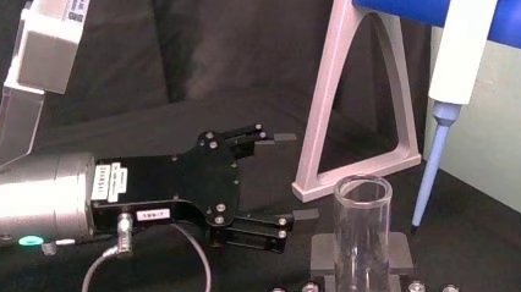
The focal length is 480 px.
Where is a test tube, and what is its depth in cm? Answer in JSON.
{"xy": [362, 196], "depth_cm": 14.6}
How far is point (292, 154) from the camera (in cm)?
60.5
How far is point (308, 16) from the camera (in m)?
0.809
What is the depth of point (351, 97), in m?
0.952
